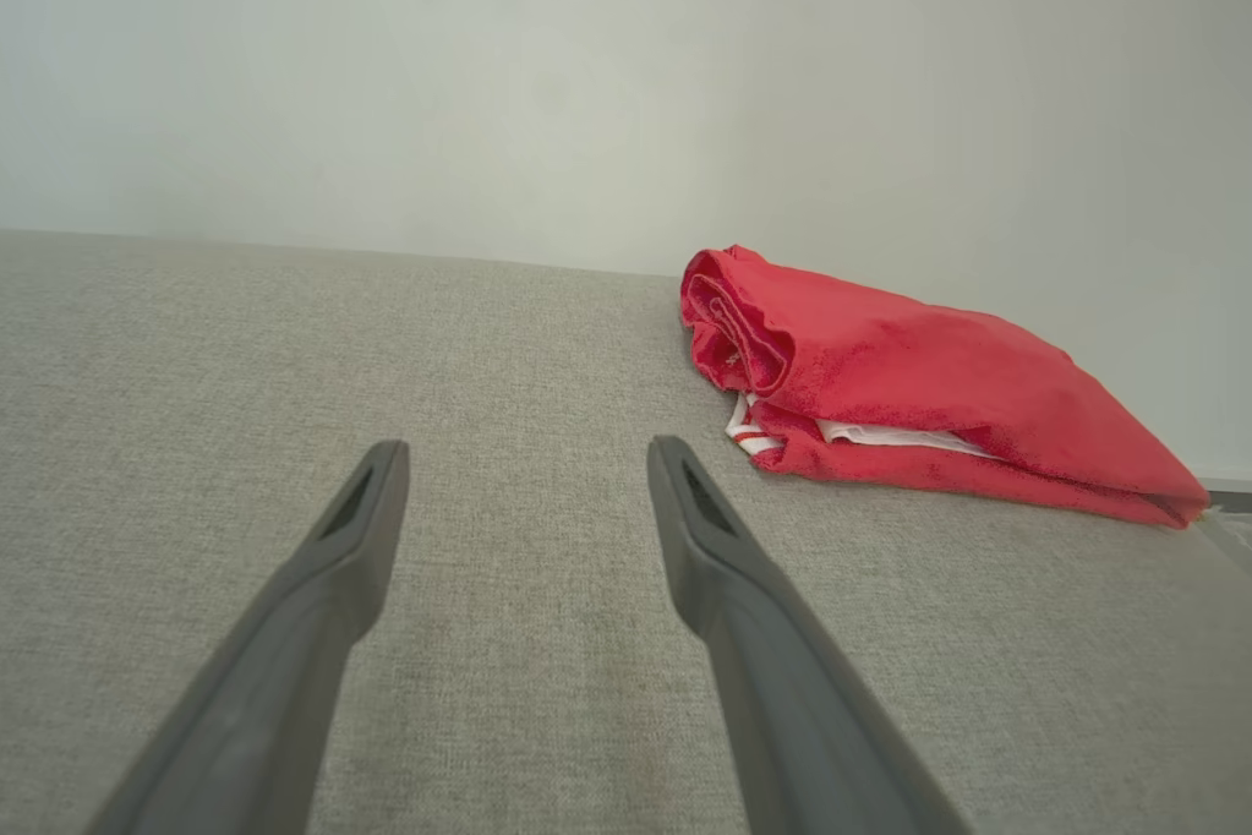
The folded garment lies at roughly 0.24 m from the camera.
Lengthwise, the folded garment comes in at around 0.22 m.
